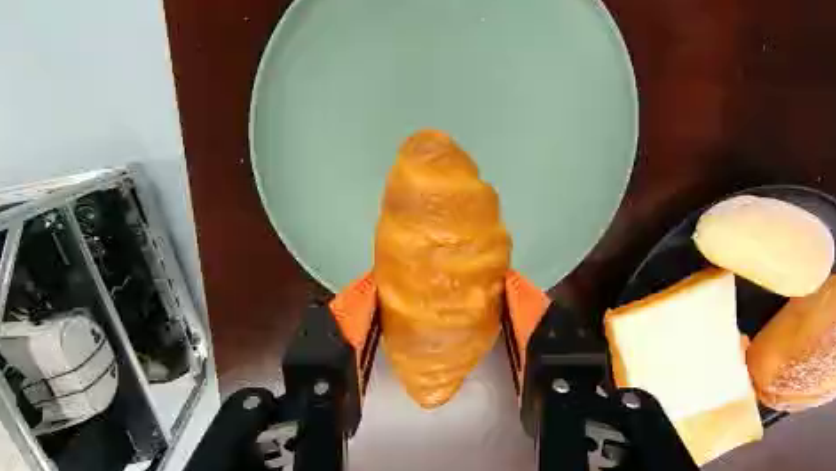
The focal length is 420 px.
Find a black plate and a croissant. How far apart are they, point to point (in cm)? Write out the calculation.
Black plate: pixel (675, 256), depth ≈ 33.7 cm
Croissant: pixel (442, 246), depth ≈ 15.6 cm
Offset in the image plane ≈ 18.9 cm
Depth offset = 33.7 - 15.6 = 18.1 cm
Distance = √(offset in the image plane² + depth offset²) = √(18.9² + 18.1²) = 26.2 cm
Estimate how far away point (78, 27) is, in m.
0.823
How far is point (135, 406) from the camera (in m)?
0.780
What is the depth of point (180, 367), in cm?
100.0
